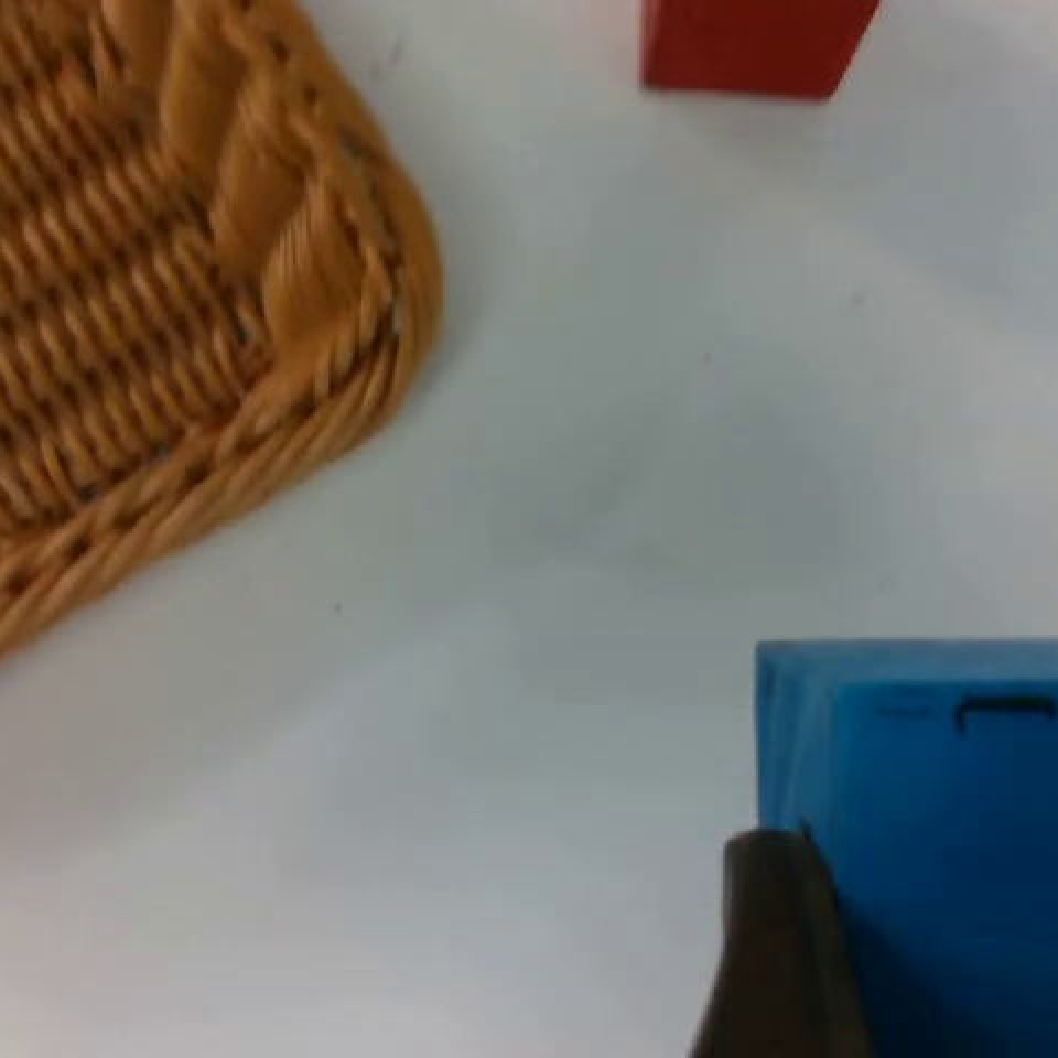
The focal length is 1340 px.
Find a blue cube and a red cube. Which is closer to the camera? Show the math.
Blue cube: at (1034, 838), depth ≈ 10.3 cm
Red cube: at (757, 45), depth ≈ 31.5 cm
Comparison: 10.3 < 31.5
Closer to the camera: blue cube
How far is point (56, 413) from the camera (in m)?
0.29
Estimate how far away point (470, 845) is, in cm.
29.4
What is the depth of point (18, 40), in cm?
31.1
